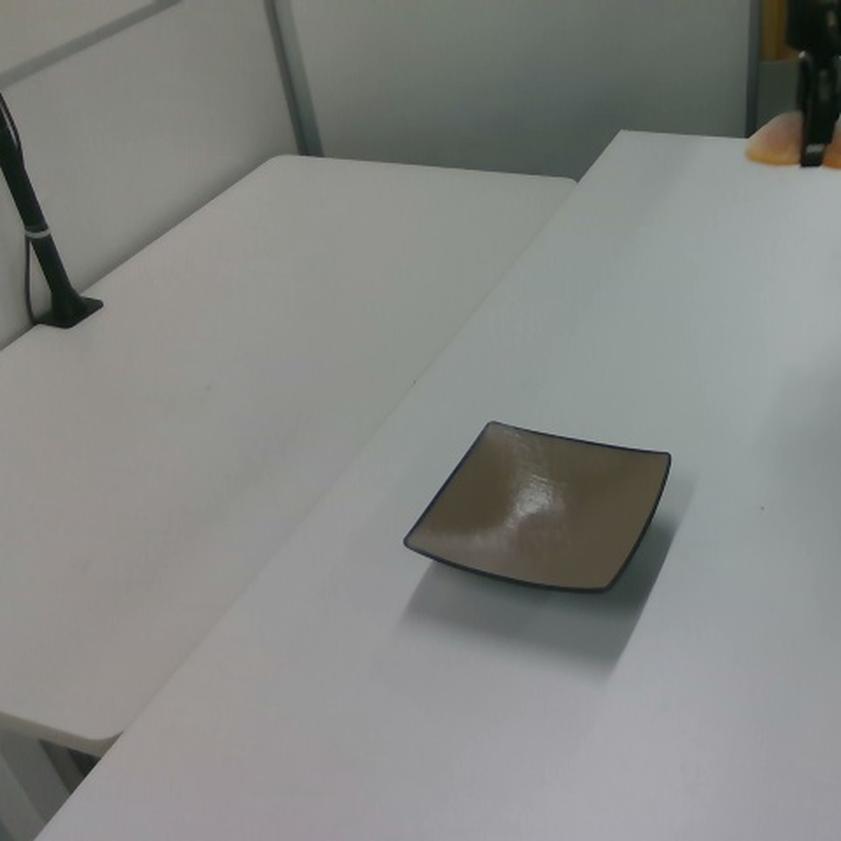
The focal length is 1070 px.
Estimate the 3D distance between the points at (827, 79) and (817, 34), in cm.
4.5
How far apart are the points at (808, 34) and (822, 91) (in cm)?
5.6
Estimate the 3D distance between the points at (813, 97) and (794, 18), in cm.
7.8
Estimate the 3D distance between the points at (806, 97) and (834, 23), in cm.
8.1
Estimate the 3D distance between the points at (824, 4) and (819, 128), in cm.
11.9
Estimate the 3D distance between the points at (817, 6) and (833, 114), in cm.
10.3
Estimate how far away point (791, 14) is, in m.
1.042
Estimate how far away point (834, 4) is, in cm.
103.3
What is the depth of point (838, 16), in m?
1.019
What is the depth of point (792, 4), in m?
1.033
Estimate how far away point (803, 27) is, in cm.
103.4
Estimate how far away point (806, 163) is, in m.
1.127
